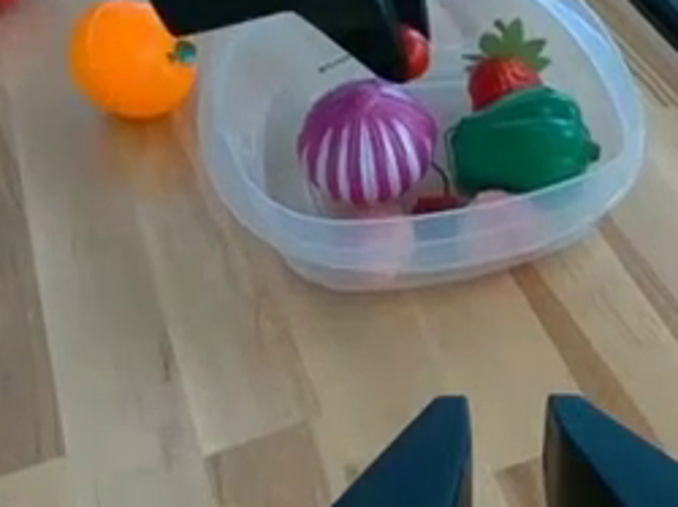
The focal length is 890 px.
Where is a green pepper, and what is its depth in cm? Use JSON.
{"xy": [522, 147], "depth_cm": 34.6}
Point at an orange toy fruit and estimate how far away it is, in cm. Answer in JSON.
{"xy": [131, 61], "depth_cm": 38.5}
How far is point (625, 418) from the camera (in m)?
0.316
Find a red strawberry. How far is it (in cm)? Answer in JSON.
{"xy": [511, 61], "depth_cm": 38.2}
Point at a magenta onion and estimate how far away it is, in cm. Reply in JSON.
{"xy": [367, 139], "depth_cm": 34.8}
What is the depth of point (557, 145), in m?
0.345
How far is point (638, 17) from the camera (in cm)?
46.1
